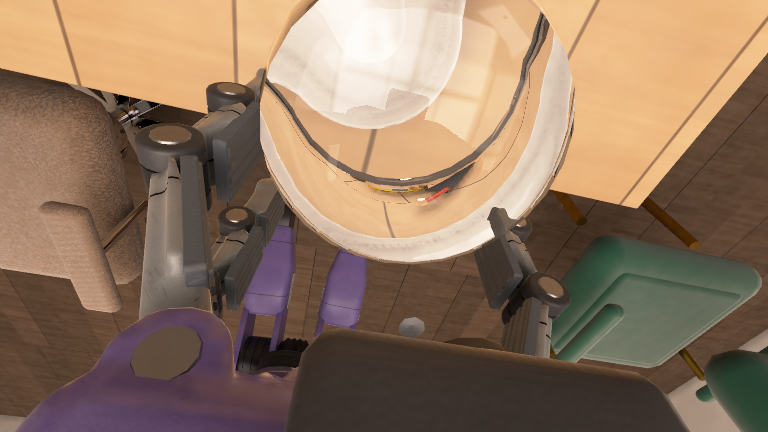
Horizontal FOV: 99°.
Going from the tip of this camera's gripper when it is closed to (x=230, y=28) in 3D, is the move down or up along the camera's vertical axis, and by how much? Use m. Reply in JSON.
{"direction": "up", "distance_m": 0.187}

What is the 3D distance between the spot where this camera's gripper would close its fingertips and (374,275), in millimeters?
1636

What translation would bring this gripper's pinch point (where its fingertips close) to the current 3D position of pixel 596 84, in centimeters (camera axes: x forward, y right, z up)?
(23.0, 24.9, 13.9)

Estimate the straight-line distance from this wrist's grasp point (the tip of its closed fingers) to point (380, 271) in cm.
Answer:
161.3

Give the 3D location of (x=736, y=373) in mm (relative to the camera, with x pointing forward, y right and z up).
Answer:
(597, 635, -284)

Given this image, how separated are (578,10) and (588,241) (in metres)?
1.53

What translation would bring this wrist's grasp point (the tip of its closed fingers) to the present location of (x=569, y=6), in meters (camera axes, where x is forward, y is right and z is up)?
(0.185, 0.192, 0.201)

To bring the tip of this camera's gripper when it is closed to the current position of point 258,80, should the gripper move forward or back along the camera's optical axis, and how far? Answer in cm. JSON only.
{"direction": "back", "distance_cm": 3.2}

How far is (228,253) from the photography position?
0.412ft

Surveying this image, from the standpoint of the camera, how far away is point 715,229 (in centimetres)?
155.3

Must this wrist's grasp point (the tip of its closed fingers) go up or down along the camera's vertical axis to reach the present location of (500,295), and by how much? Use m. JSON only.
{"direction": "down", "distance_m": 0.042}

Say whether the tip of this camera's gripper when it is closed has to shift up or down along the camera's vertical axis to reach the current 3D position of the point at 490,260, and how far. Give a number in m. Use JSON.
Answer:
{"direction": "down", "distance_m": 0.030}

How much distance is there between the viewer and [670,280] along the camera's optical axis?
944mm

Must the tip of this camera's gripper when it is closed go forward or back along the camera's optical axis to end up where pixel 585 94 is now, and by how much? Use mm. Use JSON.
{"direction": "forward", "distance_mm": 236}

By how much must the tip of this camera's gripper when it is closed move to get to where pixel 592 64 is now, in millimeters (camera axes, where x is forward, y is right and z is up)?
(217, 236, 157)

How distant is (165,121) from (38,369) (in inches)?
98.76

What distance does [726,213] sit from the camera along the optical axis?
4.915 ft

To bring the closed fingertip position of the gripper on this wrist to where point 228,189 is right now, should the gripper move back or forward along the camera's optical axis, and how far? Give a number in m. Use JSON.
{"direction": "back", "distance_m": 0.060}

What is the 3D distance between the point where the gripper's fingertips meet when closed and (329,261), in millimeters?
1588

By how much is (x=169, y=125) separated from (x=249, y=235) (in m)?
0.06
